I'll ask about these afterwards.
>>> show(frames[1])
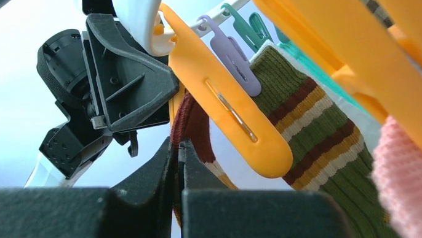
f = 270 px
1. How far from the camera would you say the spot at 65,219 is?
3.1 cm
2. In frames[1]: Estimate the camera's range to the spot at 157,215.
6.1 cm
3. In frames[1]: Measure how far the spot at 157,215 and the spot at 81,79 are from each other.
26.4 cm
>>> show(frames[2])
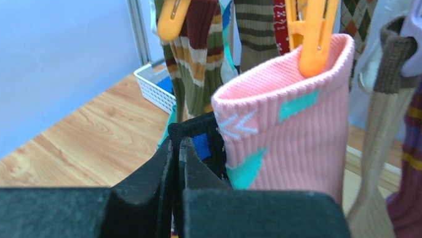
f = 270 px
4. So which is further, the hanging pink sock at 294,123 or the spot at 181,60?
the spot at 181,60
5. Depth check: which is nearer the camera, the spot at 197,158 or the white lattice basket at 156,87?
the spot at 197,158
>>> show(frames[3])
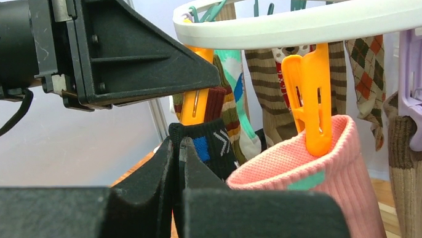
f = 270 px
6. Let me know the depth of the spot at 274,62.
38.6 cm
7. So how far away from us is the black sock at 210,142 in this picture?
16.9 cm
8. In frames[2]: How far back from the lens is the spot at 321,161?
15.6 cm
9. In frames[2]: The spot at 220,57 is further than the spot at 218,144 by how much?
6.8 cm
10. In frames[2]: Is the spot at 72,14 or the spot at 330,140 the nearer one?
the spot at 330,140
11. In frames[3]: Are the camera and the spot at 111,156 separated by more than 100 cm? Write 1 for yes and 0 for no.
0
